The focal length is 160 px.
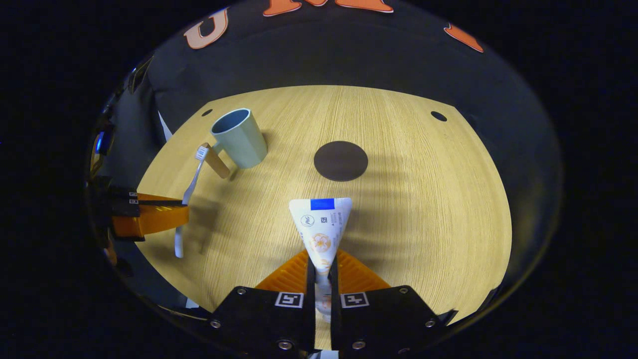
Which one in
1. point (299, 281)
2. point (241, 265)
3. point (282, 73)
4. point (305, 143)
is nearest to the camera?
point (299, 281)

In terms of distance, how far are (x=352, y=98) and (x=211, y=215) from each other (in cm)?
46.4

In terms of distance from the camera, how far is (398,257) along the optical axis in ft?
0.561

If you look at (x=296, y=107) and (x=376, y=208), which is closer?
(x=376, y=208)

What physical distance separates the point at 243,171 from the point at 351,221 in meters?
0.221

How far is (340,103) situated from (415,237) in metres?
0.382

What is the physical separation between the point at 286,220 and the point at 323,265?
126 millimetres

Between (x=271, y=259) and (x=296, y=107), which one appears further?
(x=296, y=107)

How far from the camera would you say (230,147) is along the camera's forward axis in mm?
234

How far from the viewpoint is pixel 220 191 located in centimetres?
26.5

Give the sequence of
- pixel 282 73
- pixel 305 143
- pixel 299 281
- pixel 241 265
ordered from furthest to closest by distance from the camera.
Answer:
1. pixel 282 73
2. pixel 305 143
3. pixel 241 265
4. pixel 299 281

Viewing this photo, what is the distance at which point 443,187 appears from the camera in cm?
21.0

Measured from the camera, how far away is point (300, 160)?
0.908 ft

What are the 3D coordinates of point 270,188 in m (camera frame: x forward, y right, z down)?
(0.254, -0.080, 0.010)

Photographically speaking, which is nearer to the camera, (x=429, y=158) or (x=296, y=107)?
(x=429, y=158)

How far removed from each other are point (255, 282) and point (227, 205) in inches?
6.17

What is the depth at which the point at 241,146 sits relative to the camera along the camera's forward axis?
0.790 feet

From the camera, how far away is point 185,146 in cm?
39.3

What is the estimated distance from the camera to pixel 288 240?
0.205 meters

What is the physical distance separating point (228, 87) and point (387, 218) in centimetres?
76.9

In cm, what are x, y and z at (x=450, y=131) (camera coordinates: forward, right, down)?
(28.3, 33.1, -14.8)

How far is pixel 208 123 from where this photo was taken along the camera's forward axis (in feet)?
1.464

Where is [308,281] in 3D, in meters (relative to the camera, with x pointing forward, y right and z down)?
(0.086, -0.007, 0.072)
